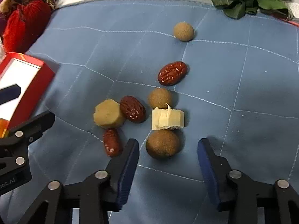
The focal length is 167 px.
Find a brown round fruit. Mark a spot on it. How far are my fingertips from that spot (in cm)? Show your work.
Where the fingertips would meet: at (168, 145), depth ≈ 12.9 cm
Brown round fruit: at (162, 144), depth ≈ 12.5 cm
Forward = object depth - fingertip depth = 12.5 - 12.9 = -0.4 cm
Right of the fingertips ≈ -0.5 cm
Down from the fingertips ≈ -0.2 cm
Total distance = √(forward² + right² + down²) = √((-0.4)² + (-0.5)² + (-0.2)²) = 0.7 cm
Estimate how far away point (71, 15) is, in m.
0.295
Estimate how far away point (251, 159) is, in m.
0.112
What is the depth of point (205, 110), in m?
0.142
